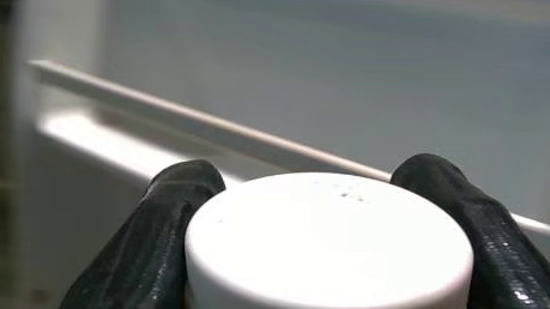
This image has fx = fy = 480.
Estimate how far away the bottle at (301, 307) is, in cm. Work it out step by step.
Actual size ≈ 3.5 cm
Opposite edges: (188, 307), (465, 307)
Apparent size = 465 - 188 = 277 px
Distance = focal length * actual size / apparent size = 480 * 3.5 / 277 = 6.1 cm
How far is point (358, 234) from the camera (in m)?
0.065
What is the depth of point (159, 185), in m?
0.083
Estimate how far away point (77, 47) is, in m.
0.367
